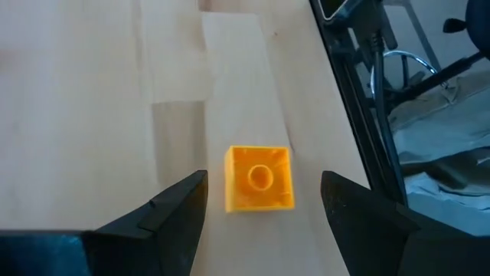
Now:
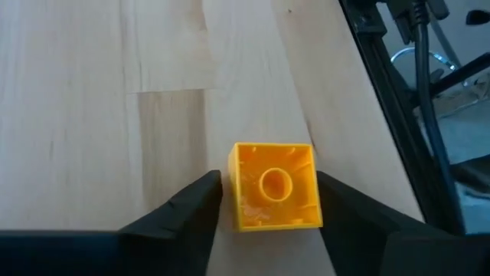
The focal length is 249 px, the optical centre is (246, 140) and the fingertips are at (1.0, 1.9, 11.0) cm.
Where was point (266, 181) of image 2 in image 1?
[253, 175]
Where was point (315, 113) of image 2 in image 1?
[293, 120]
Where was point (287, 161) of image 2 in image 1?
[269, 160]
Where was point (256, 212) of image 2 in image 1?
[245, 197]
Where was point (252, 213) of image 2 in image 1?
[242, 198]
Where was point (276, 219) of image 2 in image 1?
[260, 202]
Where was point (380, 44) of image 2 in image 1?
[350, 63]
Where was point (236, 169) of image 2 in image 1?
[231, 166]
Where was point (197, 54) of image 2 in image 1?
[199, 72]
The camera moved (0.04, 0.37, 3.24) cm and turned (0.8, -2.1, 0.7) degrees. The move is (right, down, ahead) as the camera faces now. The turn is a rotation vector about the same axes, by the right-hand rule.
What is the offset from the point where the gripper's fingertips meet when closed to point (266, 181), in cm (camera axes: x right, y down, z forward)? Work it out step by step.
Same point in image 1: (253, 175)
Lens distortion: small
Without the rotation = (253, 175) rotated by (-0.8, 2.1, -0.7) degrees = (263, 178)
Parallax in x = 263 - 266 = -3 px, too small to triangulate
Depth ≈ 9.7 cm
Right of the camera = (x - centre x) * depth / focal length = (266 - 246) * 9.7 / 249 = 0.8 cm
Down from the camera = (y - centre y) * depth / focal length = (181 - 140) * 9.7 / 249 = 1.6 cm
Offset = (right, down, depth) - fingertips = (0.8, 1.6, 9.7) - (1.0, 1.9, 11.0) = (-0.2, -0.3, -1.3) cm
Between the fingers? yes
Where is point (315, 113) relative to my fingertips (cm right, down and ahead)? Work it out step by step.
Same point in image 1: (293, 120)
Lens distortion: small
Without the rotation = (293, 120) rotated by (-0.8, 2.1, -0.7) degrees = (302, 123)
Parallax in x = 302 - 315 = -13 px
Pixels from centre = 302 - 246 = 56 px
Depth = (focal length * move right - pixels from centre * move ahead) / parallax = (249 * 0.04 - 56 * 3.24) / (-13) = (9.96 - 181.44) / (-13) = -171.48 / (-13) = 13.2 cm
Right of the camera = (x - centre x) * depth / focal length = (315 - 246) * 13.2 / 249 = 3.7 cm
Down from the camera = (y - centre y) * depth / focal length = (113 - 140) * 13.2 / 249 = -1.4 cm
Offset = (right, down, depth) - fingertips = (3.7, -1.4, 13.2) - (1.0, 1.9, 11.0) = (2.7, -3.3, 2.2) cm
Between the fingers? no
